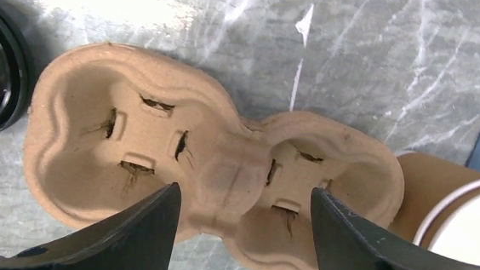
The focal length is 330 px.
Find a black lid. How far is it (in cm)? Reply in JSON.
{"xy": [9, 74], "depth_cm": 18.9}
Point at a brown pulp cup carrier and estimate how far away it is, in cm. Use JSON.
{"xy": [128, 121], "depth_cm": 21.2}
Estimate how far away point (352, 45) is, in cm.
24.2
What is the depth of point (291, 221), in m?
0.25
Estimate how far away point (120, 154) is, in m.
0.22
